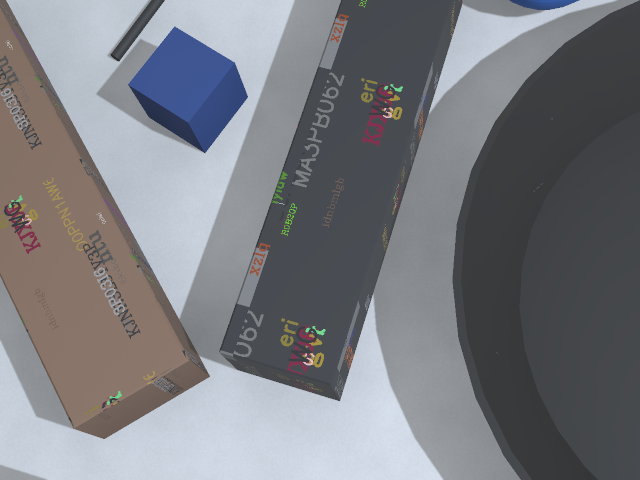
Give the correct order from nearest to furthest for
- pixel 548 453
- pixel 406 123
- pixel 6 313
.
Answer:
pixel 548 453 → pixel 406 123 → pixel 6 313

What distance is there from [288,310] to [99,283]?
0.237 feet

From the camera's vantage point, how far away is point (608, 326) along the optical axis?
0.367 metres

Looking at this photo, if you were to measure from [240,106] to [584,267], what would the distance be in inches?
6.24

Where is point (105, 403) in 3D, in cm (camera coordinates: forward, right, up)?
(34.4, -7.7, -5.9)

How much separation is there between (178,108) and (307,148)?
58 millimetres

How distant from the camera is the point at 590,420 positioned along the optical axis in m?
0.357

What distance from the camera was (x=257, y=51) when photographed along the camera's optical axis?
1.388 ft

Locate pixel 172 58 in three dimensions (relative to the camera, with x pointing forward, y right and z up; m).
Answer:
(0.390, -0.060, 0.074)

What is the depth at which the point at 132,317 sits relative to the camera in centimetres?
35.3

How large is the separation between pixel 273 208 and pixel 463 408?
0.105 m

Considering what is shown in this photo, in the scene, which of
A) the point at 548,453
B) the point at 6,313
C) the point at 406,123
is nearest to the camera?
the point at 548,453

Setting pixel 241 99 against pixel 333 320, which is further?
pixel 241 99

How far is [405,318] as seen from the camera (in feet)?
1.247

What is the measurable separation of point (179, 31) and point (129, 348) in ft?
0.436

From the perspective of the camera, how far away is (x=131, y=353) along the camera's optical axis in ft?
1.145

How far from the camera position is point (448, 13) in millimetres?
379

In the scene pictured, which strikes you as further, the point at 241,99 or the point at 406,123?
the point at 241,99

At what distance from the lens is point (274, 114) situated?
16.26 inches

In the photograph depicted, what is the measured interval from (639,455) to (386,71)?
17.1 centimetres

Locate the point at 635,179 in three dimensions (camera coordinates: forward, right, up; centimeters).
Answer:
(38.4, 12.6, 2.4)

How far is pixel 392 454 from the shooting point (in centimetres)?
36.5
